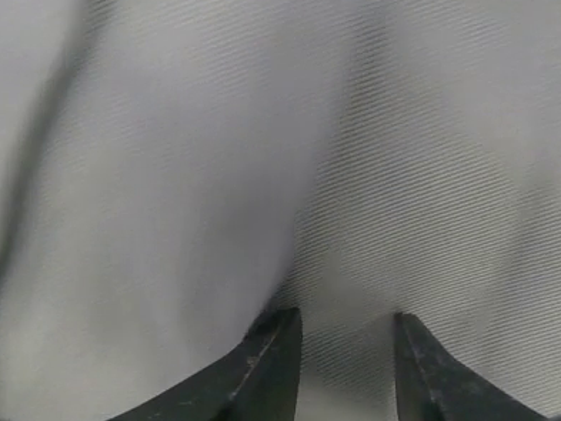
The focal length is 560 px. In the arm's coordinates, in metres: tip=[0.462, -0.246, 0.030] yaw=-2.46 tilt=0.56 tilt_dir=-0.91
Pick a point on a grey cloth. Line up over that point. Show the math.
Grey cloth: at (526, 130)
Where the gripper would land: (344, 317)
Error right in the picture ≈ 0.045 m
Error up in the picture ≈ 0.050 m
Picture right, in the arm's axes = (cos(yaw), sin(yaw)) = (cos(-2.46), sin(-2.46)) = (-0.777, -0.630)
Picture up, in the arm's axes = (-sin(yaw), cos(yaw)) = (0.630, -0.777)
Move = error right × picture right + error up × picture up = 0.045 × (-0.777, -0.630) + 0.050 × (0.630, -0.777) = (-0.003, -0.067) m
Goal = tip + move = (0.462, -0.246) + (-0.003, -0.067) = (0.459, -0.313) m
Distance to move = √((-0.003)² + (-0.067)²) = 0.067 m
Lined up before moving (within 0.02 m)? 0.067 ≥ 0.02, so no
